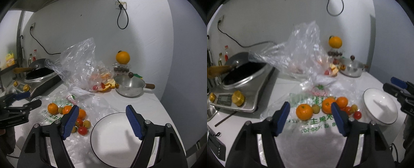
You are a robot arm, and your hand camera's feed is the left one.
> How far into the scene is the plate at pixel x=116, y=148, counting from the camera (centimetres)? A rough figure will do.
approximately 15 centimetres
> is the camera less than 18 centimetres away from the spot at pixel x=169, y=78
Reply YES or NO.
NO
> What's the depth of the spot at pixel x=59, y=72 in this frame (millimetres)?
approximately 425 millimetres
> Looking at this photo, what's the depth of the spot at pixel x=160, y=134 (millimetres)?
approximately 51 millimetres
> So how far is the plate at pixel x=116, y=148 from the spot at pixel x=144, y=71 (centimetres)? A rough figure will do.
approximately 64 centimetres
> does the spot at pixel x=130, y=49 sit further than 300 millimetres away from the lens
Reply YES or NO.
YES
